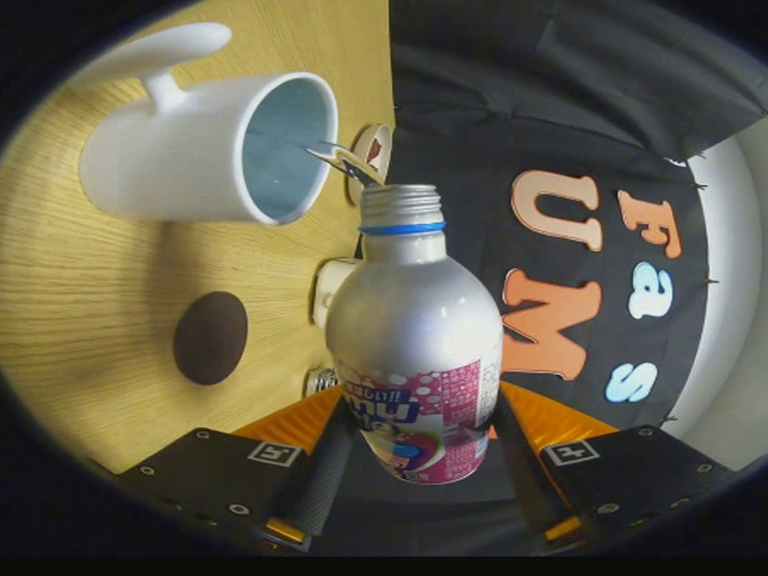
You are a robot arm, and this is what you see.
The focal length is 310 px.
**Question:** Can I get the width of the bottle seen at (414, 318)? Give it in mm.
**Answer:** Approximately 62 millimeters

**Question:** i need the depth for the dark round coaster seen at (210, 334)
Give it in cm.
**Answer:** Approximately 20.6 centimeters

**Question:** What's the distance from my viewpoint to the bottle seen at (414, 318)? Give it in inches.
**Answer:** Approximately 3.7 inches

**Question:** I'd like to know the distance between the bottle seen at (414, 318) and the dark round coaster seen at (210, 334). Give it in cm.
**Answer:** Approximately 20.1 centimeters

